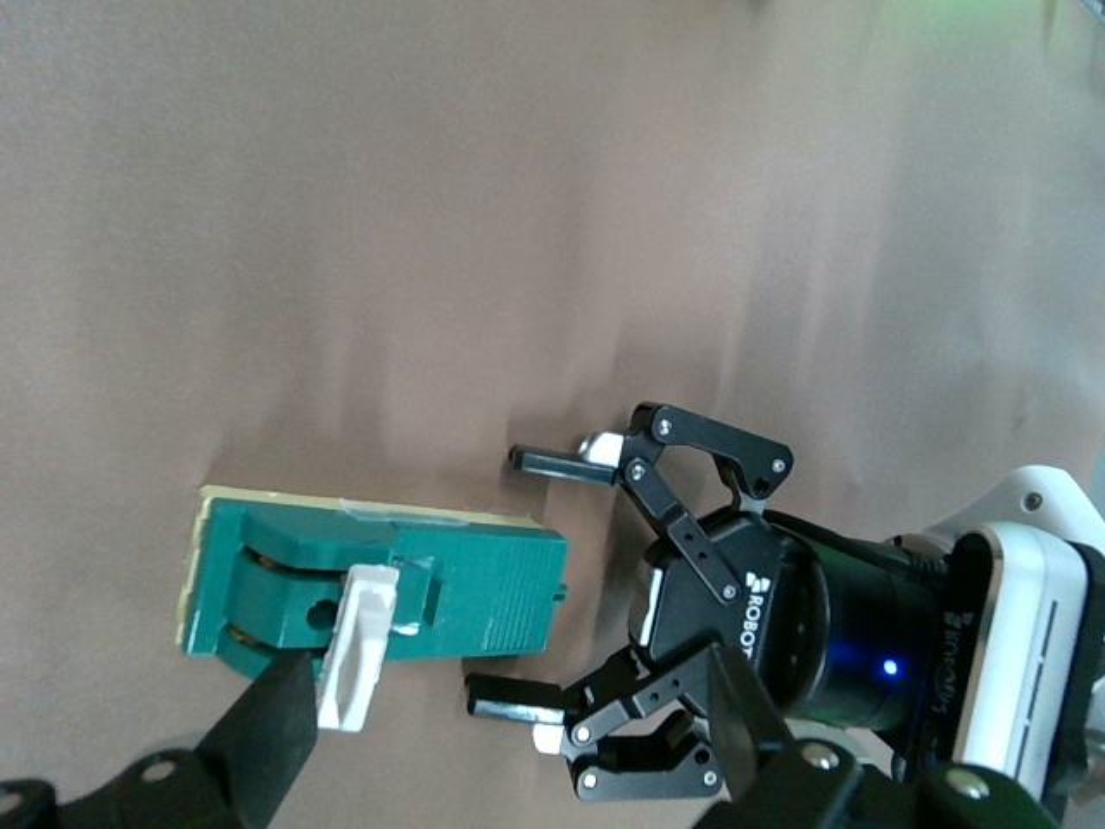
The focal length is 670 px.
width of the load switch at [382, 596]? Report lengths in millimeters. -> 14
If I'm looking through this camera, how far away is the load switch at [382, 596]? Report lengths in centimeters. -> 17.4
